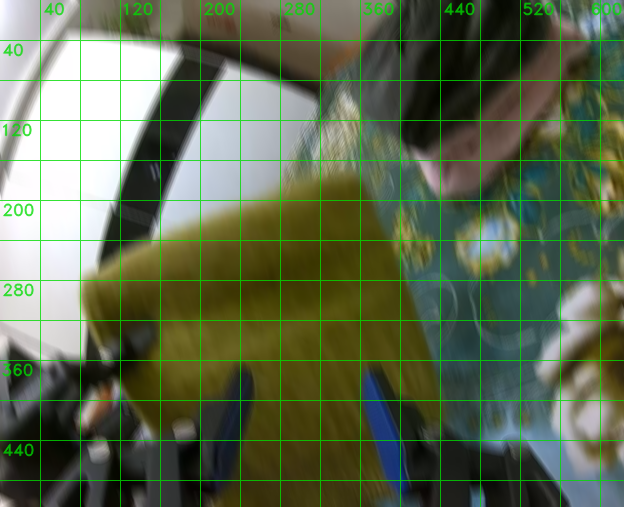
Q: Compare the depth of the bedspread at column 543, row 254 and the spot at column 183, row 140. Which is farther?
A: the spot at column 183, row 140
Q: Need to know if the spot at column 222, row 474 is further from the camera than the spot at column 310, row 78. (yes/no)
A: no
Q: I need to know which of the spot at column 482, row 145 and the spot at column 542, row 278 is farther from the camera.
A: the spot at column 482, row 145
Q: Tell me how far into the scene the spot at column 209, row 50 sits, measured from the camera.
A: 112.6 inches
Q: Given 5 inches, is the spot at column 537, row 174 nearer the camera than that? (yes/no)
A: no
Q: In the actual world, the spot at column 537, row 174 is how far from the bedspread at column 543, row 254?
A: 3.5 inches
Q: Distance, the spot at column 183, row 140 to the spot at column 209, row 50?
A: 90.0 inches
